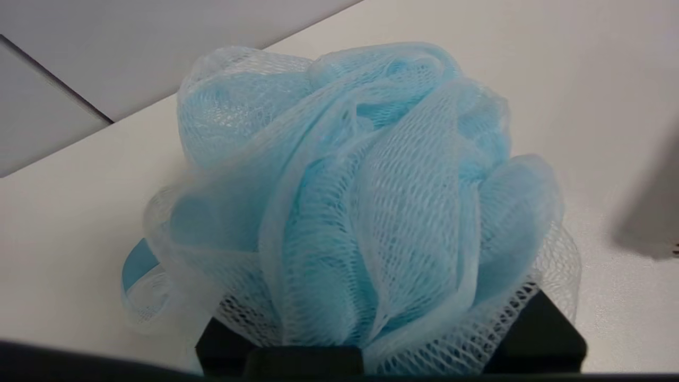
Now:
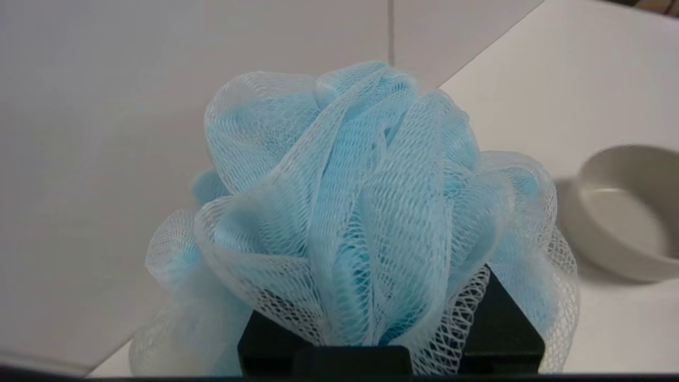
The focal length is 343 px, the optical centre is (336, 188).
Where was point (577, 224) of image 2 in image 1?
out of view
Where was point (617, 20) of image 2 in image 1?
out of view
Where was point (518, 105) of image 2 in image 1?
out of view
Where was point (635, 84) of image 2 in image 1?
out of view
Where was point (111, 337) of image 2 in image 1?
[140, 64]
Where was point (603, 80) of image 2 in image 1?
out of view
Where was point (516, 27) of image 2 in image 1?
out of view
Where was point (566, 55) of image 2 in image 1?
out of view
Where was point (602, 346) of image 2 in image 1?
out of view
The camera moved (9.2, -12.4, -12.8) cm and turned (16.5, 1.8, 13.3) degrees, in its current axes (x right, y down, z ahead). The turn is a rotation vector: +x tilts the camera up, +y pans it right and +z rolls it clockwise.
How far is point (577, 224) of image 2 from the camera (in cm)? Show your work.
Same point in image 1: out of view, so can't triangulate
Depth by eye ≈ 29.8 cm
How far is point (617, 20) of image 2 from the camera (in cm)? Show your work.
Same point in image 1: out of view, so can't triangulate
Depth by eye ≈ 49.4 cm
